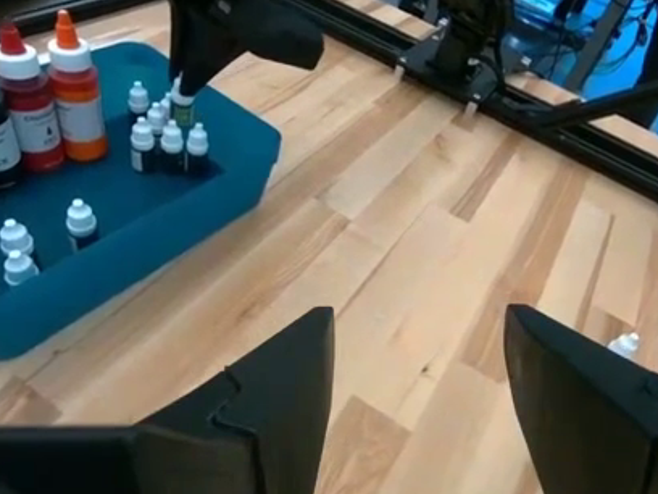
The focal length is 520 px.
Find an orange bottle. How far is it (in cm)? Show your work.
Location: (73, 71)
Opposite edges: (60, 10), (90, 160)
Size in the image = √((90 − 60)² + (160 − 10)²) = 153 px
True size ≈ 11.8 cm
Depth = focal length × true size / size in the image = 520 × 11.8 / 153 = 40.1 cm
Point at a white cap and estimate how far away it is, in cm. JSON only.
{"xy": [15, 265], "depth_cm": 31.0}
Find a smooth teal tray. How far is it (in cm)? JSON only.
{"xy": [158, 212], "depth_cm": 34.1}
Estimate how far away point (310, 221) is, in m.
0.460
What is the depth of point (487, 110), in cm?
67.3
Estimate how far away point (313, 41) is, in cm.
35.9
